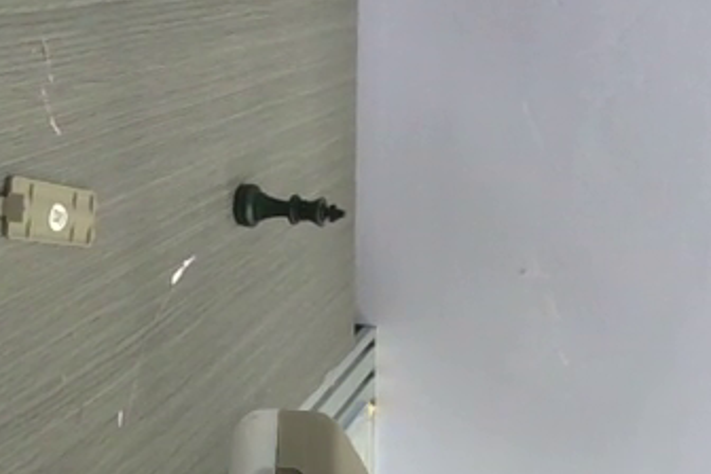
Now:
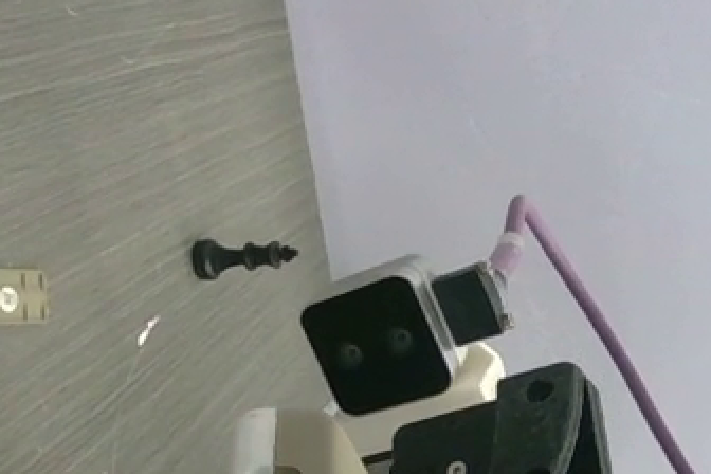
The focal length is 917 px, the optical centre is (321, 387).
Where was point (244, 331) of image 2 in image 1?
[269, 283]
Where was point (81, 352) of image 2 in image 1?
[117, 283]
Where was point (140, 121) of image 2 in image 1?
[208, 50]
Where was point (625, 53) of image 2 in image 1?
[695, 65]
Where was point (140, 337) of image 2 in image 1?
[175, 275]
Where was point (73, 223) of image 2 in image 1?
[129, 146]
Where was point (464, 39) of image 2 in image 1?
[535, 21]
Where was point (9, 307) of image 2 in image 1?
[57, 226]
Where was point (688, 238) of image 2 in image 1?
out of view
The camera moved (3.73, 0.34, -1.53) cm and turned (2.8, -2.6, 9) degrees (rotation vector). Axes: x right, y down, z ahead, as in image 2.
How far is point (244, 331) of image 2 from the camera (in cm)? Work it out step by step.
Match in image 1: (269, 283)
Lens distortion: small
Corrected for the turn = (269, 283) rotated by (-2.8, 2.6, -9) degrees = (299, 334)
Disparity in x = 299 - 244 = 55 px
Pixels from centre = 299 - 321 = -22 px
Depth = (focal length · move right - pixels from centre · move ahead) / disparity = (917 · 3.73 - (-22) · (-1.53)) / 55 = (3420.41 - 33.66) / 55 = 3386.75 / 55 = 61.6 cm
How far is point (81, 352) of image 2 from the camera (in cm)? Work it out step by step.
Match in image 1: (117, 283)
Lens distortion: small
Corrected for the turn = (117, 283) rotated by (-2.8, 2.6, -9) degrees = (151, 358)
Disparity in x = 151 - 81 = 70 px
Pixels from centre = 151 - 321 = -170 px
Depth = (focal length · move right - pixels from centre · move ahead) / disparity = (917 · 3.73 - (-170) · (-1.53)) / 70 = (3420.41 - 260.1) / 70 = 3160.31 / 70 = 45.1 cm
